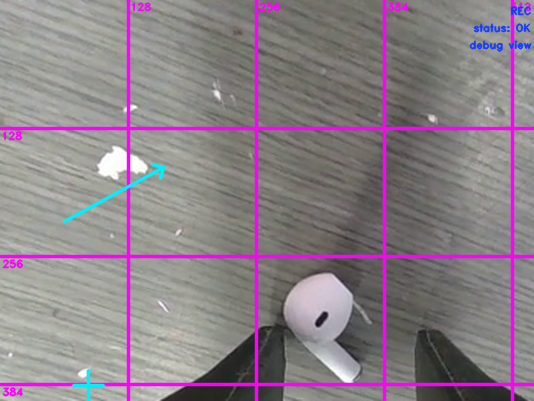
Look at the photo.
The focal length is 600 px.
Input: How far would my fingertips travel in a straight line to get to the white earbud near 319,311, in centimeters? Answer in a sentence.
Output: I'd put it at 1.2cm.
